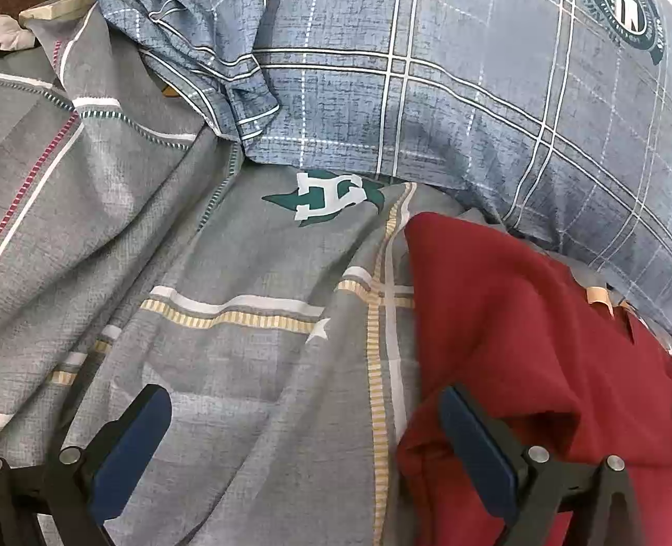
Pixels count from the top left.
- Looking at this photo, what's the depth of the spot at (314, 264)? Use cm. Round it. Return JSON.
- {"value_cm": 18}
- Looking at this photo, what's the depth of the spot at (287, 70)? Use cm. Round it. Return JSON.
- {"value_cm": 23}
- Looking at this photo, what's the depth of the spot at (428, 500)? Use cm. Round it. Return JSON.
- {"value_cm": 10}
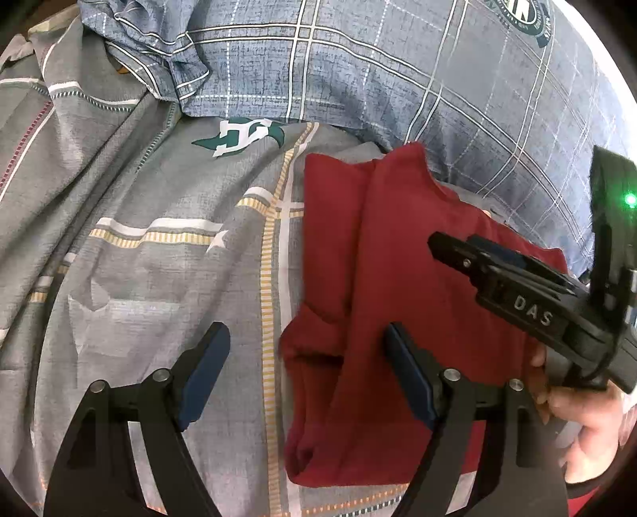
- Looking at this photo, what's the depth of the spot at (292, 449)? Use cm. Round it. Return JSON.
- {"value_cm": 9}
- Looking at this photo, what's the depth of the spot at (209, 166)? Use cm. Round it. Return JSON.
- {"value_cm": 17}
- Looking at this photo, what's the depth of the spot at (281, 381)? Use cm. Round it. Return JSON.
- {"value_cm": 11}
